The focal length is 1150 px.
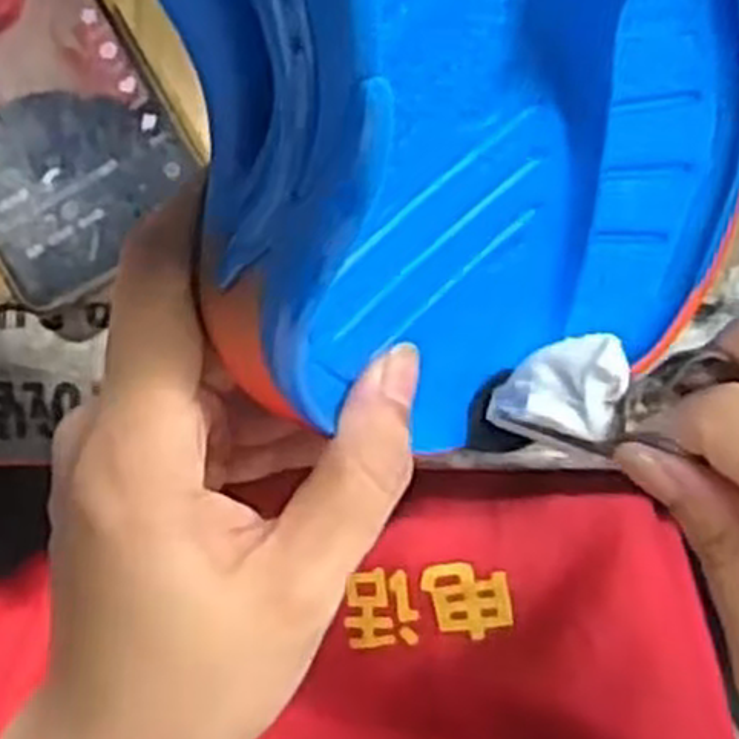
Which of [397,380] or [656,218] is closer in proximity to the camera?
[397,380]

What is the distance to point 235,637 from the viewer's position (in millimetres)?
225

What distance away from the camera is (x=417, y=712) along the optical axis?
0.456 m

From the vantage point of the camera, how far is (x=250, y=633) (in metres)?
0.226

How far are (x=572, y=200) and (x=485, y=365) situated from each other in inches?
1.77

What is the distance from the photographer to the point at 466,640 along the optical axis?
1.487ft

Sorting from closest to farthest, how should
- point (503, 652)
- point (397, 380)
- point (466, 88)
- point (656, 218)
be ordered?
1. point (466, 88)
2. point (397, 380)
3. point (656, 218)
4. point (503, 652)

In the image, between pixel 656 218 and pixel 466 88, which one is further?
pixel 656 218

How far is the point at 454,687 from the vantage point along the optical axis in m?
0.454

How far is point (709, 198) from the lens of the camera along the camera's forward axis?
36.0 cm

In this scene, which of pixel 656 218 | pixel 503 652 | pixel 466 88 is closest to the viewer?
pixel 466 88

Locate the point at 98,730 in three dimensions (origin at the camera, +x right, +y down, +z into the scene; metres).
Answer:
(-0.056, 0.075, 0.227)

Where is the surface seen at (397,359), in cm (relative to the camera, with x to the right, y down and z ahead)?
(0.5, -0.2, 24.9)

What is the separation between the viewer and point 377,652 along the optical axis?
0.462 meters

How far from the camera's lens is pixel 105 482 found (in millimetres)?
211

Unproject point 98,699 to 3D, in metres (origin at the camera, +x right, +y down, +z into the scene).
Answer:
(-0.055, 0.067, 0.225)

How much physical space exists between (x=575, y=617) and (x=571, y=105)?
251 mm

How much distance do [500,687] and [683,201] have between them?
19.8cm

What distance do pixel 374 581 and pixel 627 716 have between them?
10.6cm

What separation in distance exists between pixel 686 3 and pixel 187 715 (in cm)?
24.7

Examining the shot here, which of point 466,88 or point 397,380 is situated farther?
point 397,380

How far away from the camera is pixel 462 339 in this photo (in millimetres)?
273
